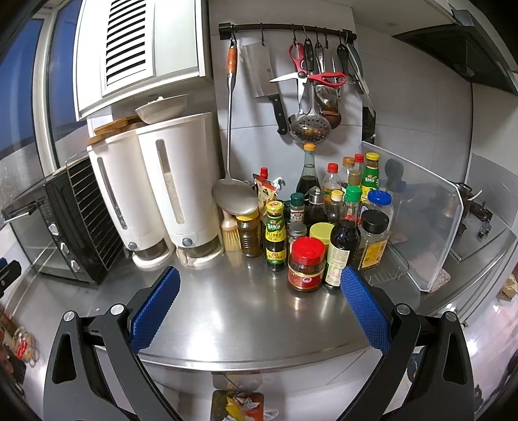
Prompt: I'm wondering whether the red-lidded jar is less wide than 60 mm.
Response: no

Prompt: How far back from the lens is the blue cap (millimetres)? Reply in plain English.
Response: It's 416 mm away.

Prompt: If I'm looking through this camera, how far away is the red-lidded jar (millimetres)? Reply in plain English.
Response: It's about 387 mm away.

